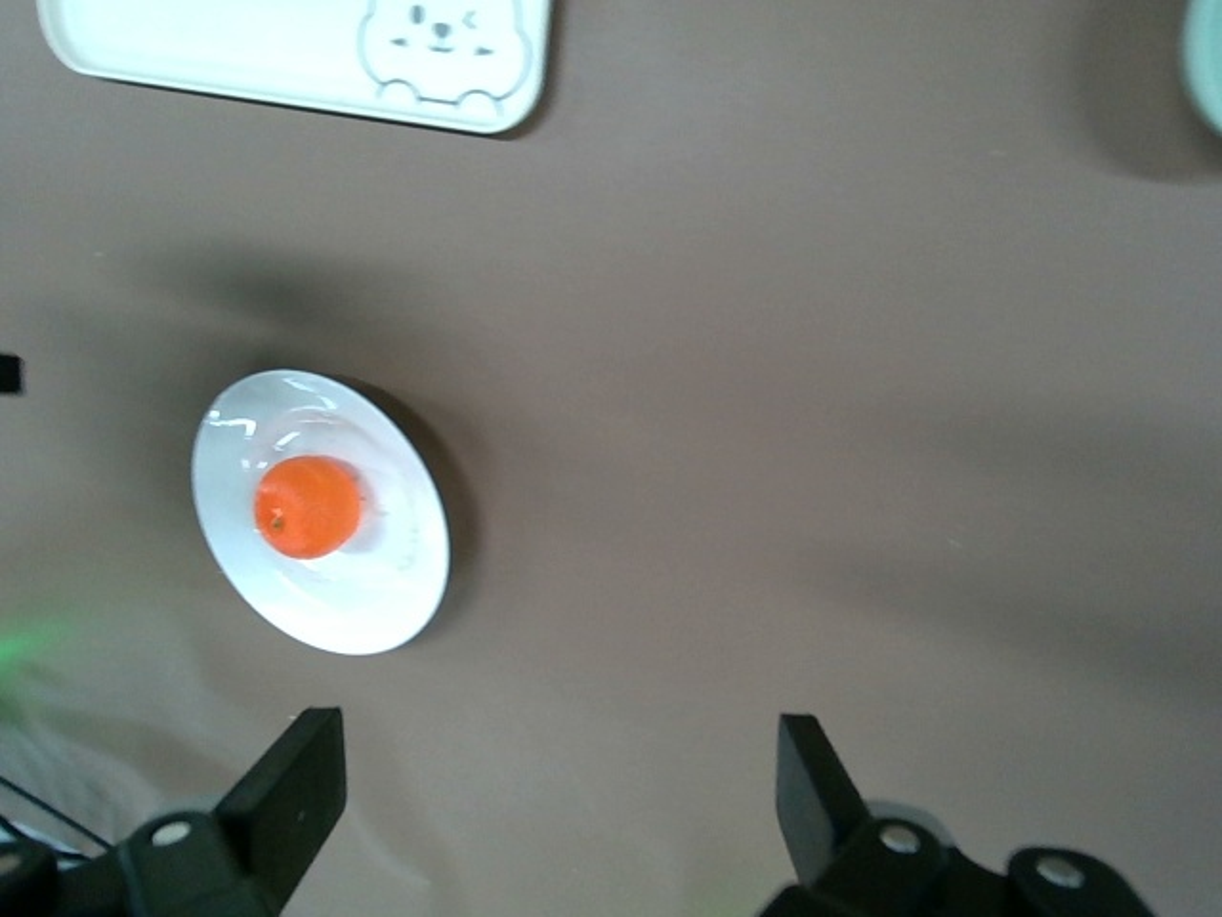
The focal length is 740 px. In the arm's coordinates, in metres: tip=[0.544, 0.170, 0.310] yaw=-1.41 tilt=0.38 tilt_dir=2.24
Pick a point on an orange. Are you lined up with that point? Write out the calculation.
Orange: at (308, 497)
Going straight down, the gripper lands at: (761, 414)
Gap right in the picture ≈ -0.301 m
Gap up in the picture ≈ -0.066 m
Picture right, in the arm's axes = (cos(yaw), sin(yaw)) = (cos(-1.41), sin(-1.41)) = (0.160, -0.987)
Picture up, in the arm's axes = (-sin(yaw), cos(yaw)) = (0.987, 0.160)
Move = gap right × picture right + gap up × picture up = -0.301 × (0.160, -0.987) + (-0.066) × (0.987, 0.160) = (-0.113, 0.287) m
New position = tip + move = (0.544, 0.170) + (-0.113, 0.287) = (0.431, 0.457) m
Length of the move = √((-0.113)² + 0.287²) = 0.308 m
Lined up (within 0.02 m)? 0.308 ≥ 0.02, so no
